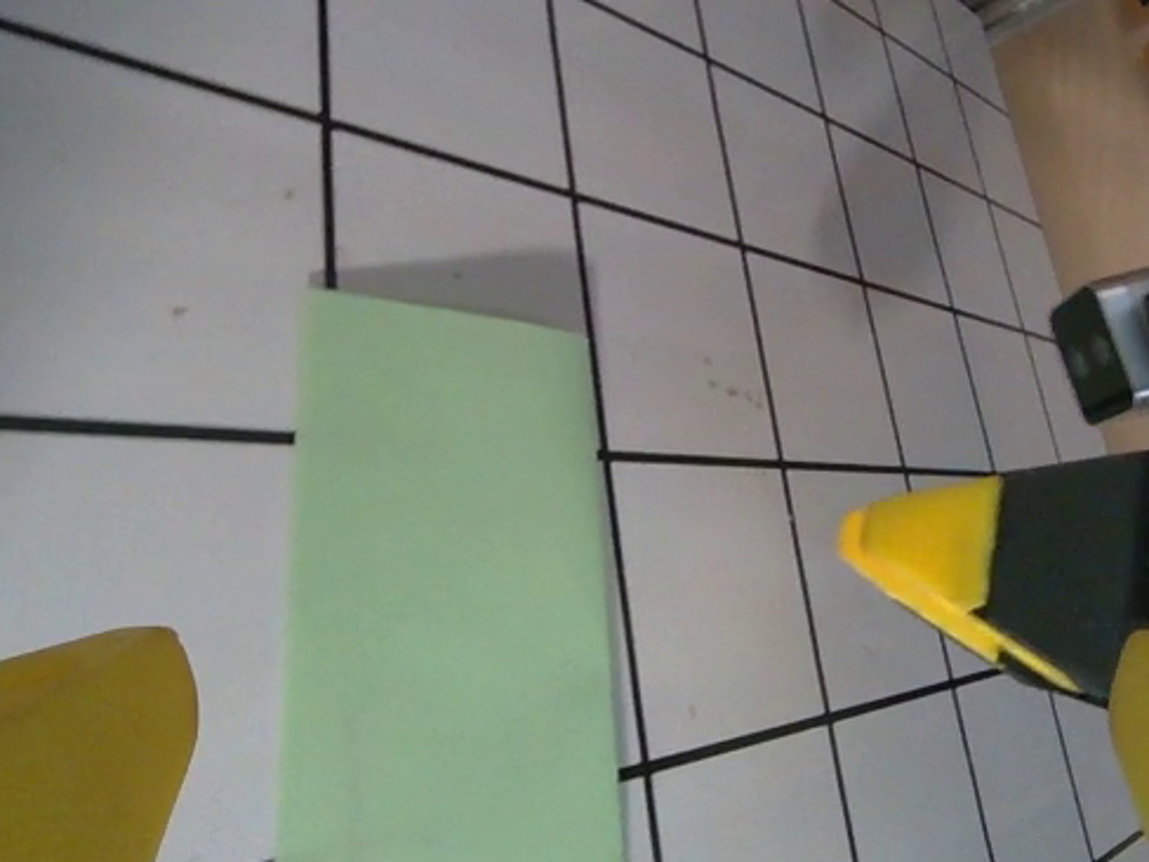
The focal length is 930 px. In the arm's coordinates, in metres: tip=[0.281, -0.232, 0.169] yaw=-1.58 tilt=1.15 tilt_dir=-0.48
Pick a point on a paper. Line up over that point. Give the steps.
Paper: pixel (448, 714)
Where the gripper would land: (108, 752)
Offset right in the picture ≈ 0.083 m
Offset up in the picture ≈ 0.015 m
Picture right, in the arm's axes = (cos(yaw), sin(yaw)) = (cos(-1.58), sin(-1.58)) = (-0.009, -1.000)
Picture up, in the arm's axes = (-sin(yaw), cos(yaw)) = (1.000, -0.009)
Move = offset right * picture right + offset up * picture up = 0.083 * (-0.009, -1.000) + 0.015 * (1.000, -0.009) = (0.014, -0.083) m
Goal = tip + move = (0.281, -0.232) + (0.014, -0.083) = (0.295, -0.315) m
Length of the move = sqrt(0.014^2 + (-0.083)^2) = 0.084 m
Lined up before the move (within 0.02 m)? 0.084 >= 0.02, so no
